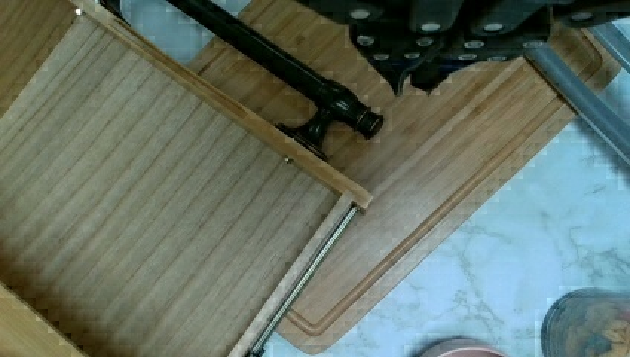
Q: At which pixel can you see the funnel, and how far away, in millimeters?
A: No funnel in view, so I can't say.
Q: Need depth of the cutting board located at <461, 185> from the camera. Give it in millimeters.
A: around 423 millimeters
